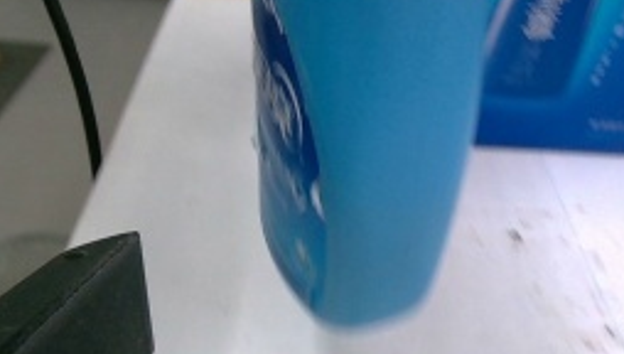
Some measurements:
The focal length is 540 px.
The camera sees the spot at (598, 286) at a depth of 29.1 cm.
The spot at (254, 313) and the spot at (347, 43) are 20.1 cm apart.
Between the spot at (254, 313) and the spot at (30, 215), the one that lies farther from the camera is the spot at (30, 215).
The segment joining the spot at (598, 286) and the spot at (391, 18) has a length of 26.3 cm.
